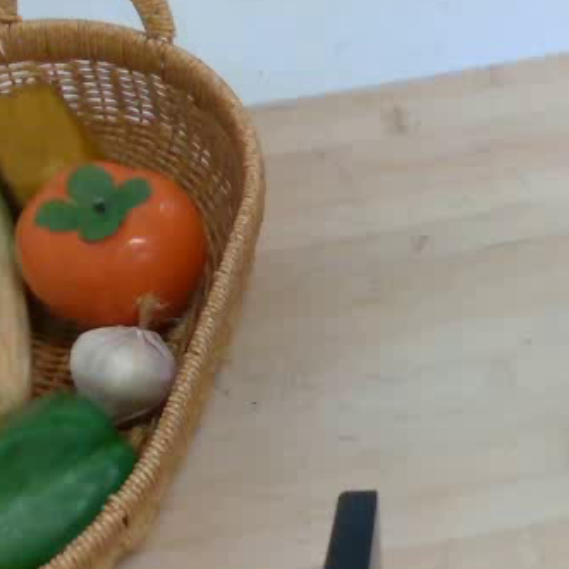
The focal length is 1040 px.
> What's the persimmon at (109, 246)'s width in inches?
3.5
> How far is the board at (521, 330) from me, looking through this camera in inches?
21.5
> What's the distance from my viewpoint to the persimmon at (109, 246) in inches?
19.6
